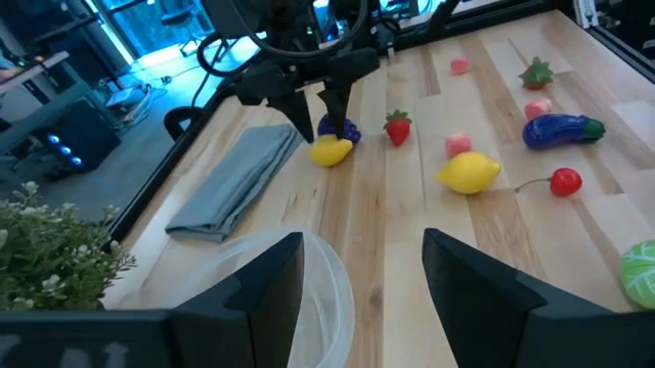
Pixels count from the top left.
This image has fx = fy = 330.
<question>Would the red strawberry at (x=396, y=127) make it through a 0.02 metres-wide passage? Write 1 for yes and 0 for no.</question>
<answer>0</answer>
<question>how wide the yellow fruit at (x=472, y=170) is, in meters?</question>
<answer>0.046 metres.</answer>
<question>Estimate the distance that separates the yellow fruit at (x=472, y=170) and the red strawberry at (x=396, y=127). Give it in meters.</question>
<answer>0.142 metres.</answer>
